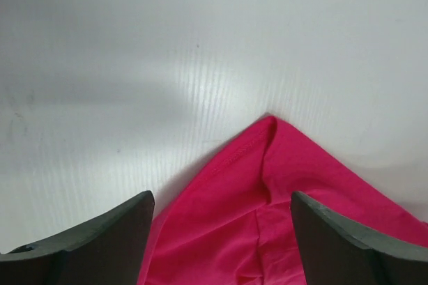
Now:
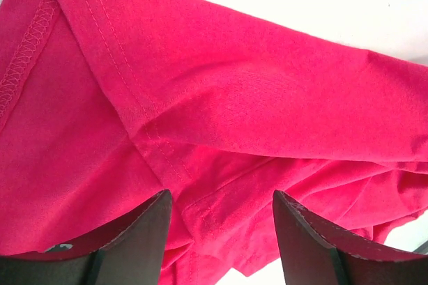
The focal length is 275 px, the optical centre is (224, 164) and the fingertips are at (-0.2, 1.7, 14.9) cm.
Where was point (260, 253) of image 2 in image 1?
out of view
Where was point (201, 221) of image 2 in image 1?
[271, 266]
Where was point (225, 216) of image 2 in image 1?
[287, 268]
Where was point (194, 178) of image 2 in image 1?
[274, 236]
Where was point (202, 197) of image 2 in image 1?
[277, 251]
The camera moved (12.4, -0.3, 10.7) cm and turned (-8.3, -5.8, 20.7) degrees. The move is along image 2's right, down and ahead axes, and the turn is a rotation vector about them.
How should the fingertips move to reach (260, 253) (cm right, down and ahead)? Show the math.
In image 1: out of view, so can't triangulate
Estimated depth ≈ 23.6 cm
Right of the camera = (x - centre x) · depth / focal length = (260 - 224) · 23.6 / 275 = 3.1 cm
Down from the camera = (y - centre y) · depth / focal length = (253 - 164) · 23.6 / 275 = 7.6 cm
From the fingertips = (right, down, depth) - fingertips = (3.1, 7.6, 23.6) - (-0.2, 1.7, 14.9) = (3.3, 5.9, 8.7) cm
Between the fingers? no
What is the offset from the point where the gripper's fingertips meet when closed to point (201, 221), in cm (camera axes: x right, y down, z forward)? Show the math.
In image 1: (271, 266)
Lens distortion: small
Without the rotation = (271, 266) rotated by (8.3, 5.8, -20.7) degrees = (323, 198)
Shift in x = 323 - 201 = 122 px
Pixels from centre = 323 - 224 = 99 px
Depth = (focal length · move right - pixels from centre · move ahead) / shift = (275 · 12.4 - 99 · 10.7) / 122 = (3410 - 1059.3) / 122 = 2350.7 / 122 = 19.3 cm
Right of the camera = (x - centre x) · depth / focal length = (201 - 224) · 19.3 / 275 = -1.6 cm
Down from the camera = (y - centre y) · depth / focal length = (221 - 164) · 19.3 / 275 = 4.0 cm
From the fingertips = (right, down, depth) - fingertips = (-1.6, 4.0, 19.3) - (-0.2, 1.7, 14.9) = (-1.4, 2.3, 4.4) cm
Between the fingers? no
